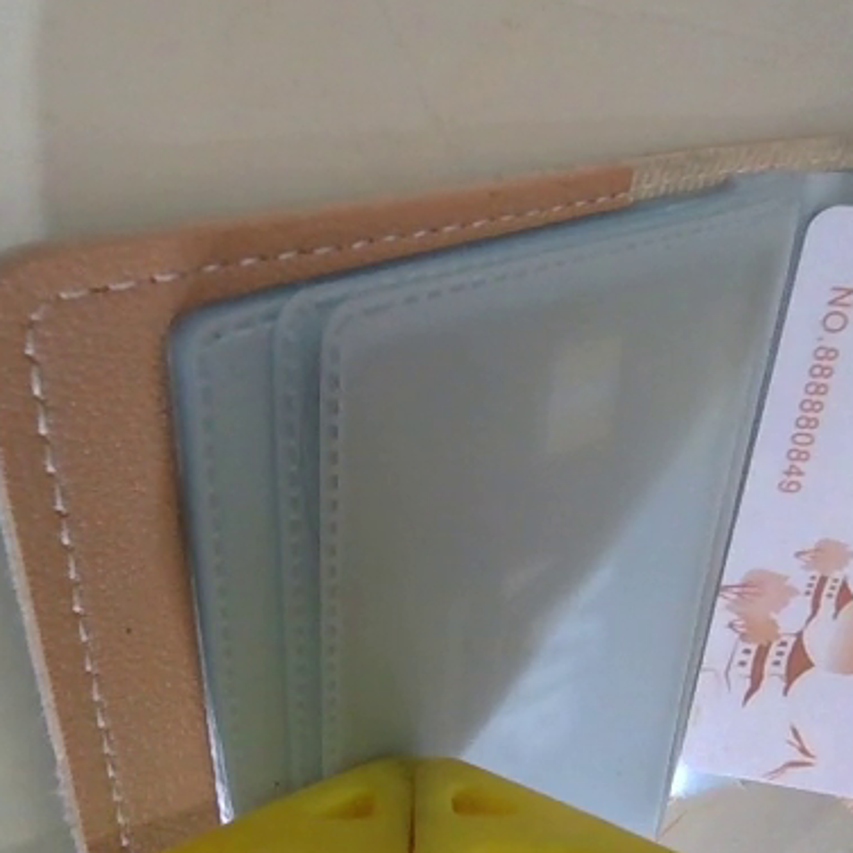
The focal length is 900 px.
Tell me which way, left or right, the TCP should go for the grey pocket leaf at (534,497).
right

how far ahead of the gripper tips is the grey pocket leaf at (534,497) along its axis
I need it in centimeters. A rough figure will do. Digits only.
1

